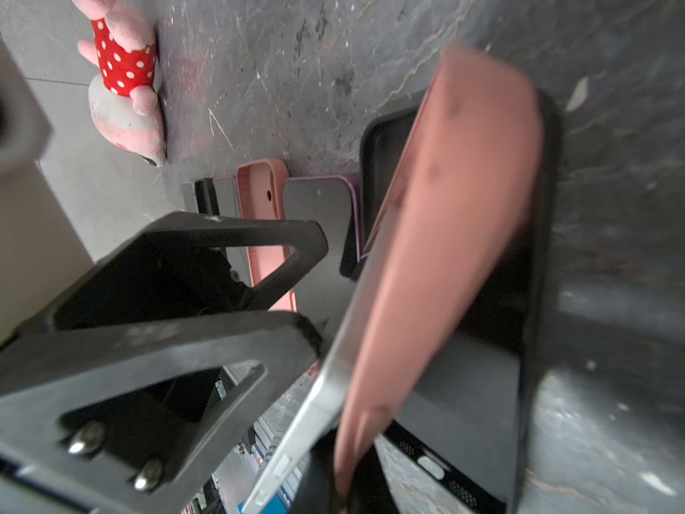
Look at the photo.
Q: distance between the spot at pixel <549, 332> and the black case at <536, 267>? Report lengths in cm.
about 2.1 cm
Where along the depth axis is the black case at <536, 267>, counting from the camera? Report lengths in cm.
about 8.9 cm
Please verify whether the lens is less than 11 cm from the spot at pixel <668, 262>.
yes
